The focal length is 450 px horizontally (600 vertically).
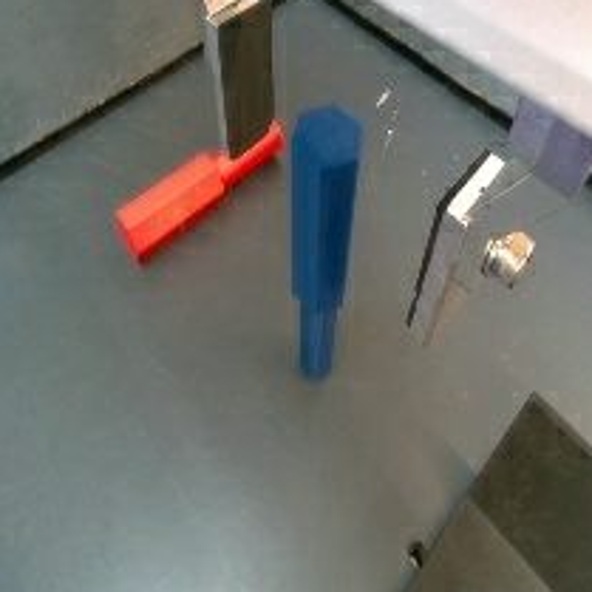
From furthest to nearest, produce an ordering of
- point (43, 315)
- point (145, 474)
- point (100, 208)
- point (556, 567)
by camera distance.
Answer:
1. point (100, 208)
2. point (43, 315)
3. point (145, 474)
4. point (556, 567)

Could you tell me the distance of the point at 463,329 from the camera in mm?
220

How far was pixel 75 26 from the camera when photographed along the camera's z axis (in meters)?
0.28

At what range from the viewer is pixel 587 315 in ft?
0.73

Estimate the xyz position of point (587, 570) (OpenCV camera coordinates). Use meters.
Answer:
(0.104, 0.073, 0.154)

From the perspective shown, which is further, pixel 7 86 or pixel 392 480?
pixel 7 86

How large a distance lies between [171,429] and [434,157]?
19.7 cm

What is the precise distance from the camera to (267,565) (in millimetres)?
171

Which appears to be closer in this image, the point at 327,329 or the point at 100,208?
the point at 327,329

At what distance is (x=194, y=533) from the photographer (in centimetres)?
17.6

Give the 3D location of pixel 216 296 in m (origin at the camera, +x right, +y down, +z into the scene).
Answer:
(-0.041, 0.000, 0.229)

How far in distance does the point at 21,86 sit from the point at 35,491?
183 millimetres

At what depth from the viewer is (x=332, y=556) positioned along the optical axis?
173 millimetres

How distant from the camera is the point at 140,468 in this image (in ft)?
0.62

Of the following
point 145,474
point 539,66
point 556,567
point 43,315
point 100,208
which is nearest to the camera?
point 539,66

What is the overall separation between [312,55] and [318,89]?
0.03m

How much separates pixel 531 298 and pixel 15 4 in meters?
0.32

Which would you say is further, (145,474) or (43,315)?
(43,315)

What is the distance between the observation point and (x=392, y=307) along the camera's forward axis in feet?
0.74

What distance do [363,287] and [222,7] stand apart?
0.435 feet

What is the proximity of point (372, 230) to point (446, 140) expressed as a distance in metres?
0.08

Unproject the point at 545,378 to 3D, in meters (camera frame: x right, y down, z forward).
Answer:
(0.119, 0.029, 0.208)

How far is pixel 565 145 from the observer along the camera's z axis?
84 mm
